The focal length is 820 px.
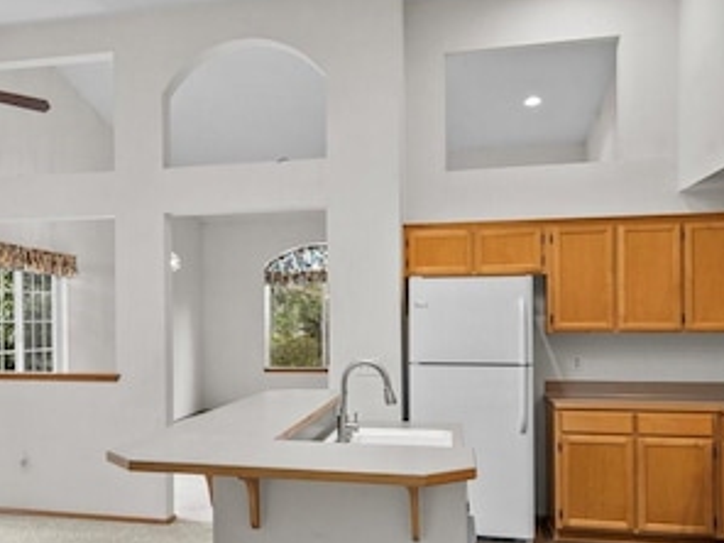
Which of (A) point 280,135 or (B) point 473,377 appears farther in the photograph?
(A) point 280,135

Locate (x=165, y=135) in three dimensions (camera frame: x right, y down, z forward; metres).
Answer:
(-1.35, -0.92, 5.51)

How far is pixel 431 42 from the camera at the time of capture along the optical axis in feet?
18.5

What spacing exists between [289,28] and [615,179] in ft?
7.39

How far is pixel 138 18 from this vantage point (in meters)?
5.45

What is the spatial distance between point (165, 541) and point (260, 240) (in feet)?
19.9

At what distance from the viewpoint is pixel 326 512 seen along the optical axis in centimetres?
228

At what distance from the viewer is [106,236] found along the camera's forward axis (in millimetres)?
8563

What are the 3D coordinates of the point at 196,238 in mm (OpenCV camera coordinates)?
(-2158, -421, 10473)

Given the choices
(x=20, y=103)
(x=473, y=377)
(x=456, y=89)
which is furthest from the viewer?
(x=456, y=89)

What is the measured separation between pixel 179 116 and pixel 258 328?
3.07 meters

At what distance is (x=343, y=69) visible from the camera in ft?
17.4

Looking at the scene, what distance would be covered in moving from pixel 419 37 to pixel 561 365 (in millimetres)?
2361

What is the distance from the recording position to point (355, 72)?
5.29 meters

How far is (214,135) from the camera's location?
9.08 metres

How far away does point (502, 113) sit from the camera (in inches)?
334

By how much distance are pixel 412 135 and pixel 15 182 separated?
275 cm

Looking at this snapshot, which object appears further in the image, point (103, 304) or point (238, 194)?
point (103, 304)

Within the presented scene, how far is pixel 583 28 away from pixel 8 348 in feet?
17.1

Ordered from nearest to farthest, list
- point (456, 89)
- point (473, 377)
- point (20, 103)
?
1. point (20, 103)
2. point (473, 377)
3. point (456, 89)

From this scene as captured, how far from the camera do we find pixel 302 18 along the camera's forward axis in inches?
210

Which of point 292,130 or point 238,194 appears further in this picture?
point 292,130

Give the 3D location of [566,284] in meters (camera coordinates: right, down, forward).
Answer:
(1.24, 0.10, 5.42)
